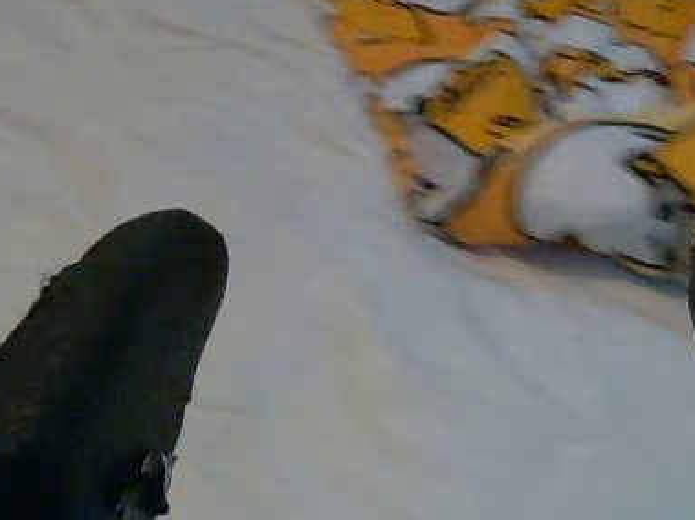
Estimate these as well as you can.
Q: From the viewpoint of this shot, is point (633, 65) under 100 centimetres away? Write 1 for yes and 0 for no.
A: 1
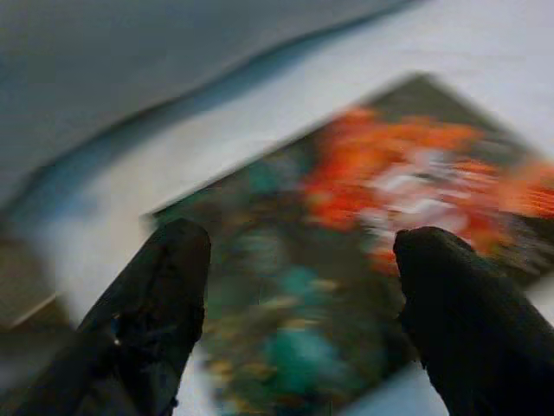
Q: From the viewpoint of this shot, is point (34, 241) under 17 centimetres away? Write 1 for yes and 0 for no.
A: 0
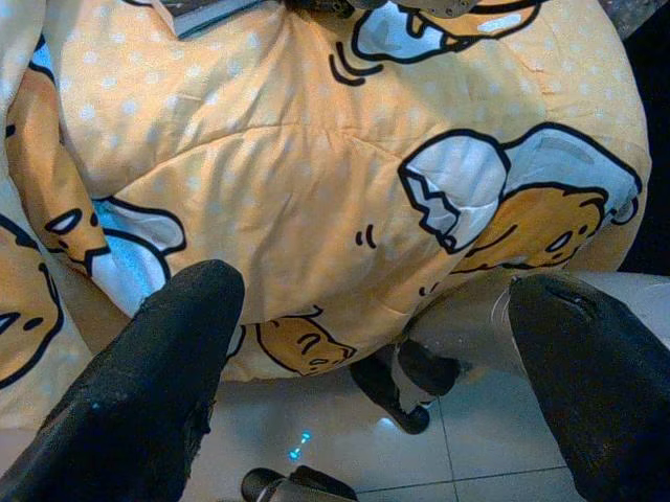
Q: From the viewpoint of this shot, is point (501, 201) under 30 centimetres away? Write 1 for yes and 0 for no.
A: 0
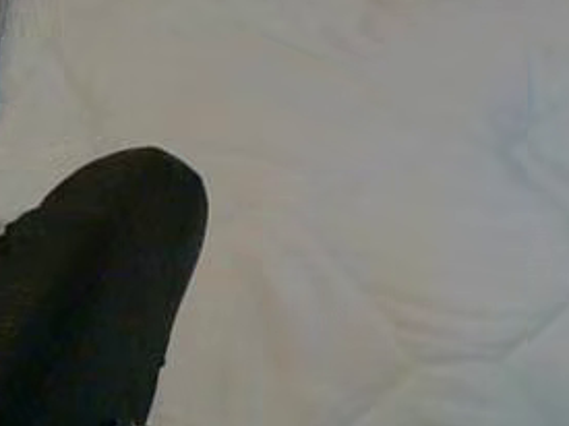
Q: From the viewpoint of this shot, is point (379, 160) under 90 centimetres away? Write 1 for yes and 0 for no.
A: 1
